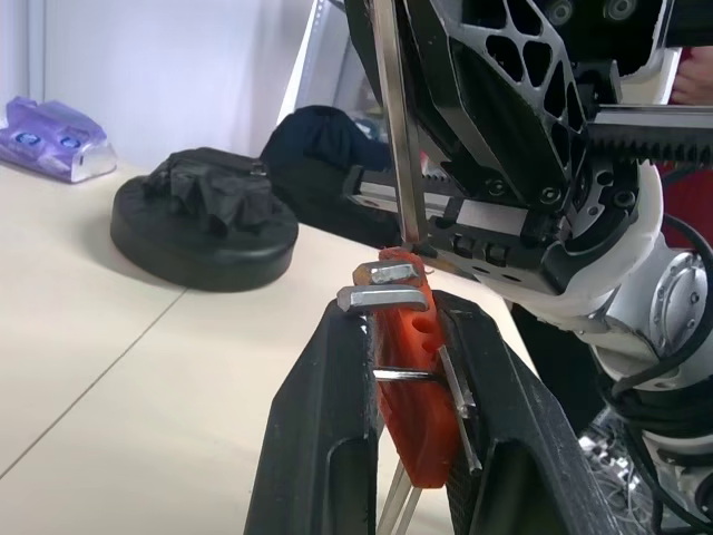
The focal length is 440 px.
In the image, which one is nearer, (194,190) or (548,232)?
(548,232)

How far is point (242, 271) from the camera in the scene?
1.444 feet

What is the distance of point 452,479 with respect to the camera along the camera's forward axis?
70 mm

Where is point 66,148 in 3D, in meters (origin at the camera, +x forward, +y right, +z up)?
(0.534, -0.355, 0.150)

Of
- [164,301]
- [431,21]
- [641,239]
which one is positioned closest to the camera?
[431,21]

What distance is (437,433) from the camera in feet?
0.22

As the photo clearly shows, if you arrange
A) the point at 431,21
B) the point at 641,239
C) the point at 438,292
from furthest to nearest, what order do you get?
the point at 641,239 → the point at 438,292 → the point at 431,21

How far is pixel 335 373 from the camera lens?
2.62 inches

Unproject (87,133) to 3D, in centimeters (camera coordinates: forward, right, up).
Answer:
(55.4, -34.2, 17.6)

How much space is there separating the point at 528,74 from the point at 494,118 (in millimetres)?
10

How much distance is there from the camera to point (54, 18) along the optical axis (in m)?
0.78

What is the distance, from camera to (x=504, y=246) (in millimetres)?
111

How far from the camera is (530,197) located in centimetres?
10.6

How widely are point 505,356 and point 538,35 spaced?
0.190 feet

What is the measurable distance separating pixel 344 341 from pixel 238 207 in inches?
16.15

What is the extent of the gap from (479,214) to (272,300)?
369 mm

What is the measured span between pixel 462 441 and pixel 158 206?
0.43 meters

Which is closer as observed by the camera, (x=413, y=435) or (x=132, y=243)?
(x=413, y=435)

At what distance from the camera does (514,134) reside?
0.09m

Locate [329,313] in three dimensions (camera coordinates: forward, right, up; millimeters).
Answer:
(82, -5, -8)

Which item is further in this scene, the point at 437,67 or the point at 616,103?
the point at 616,103

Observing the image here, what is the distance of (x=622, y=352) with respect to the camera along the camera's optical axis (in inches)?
8.24

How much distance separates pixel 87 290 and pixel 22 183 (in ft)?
0.74
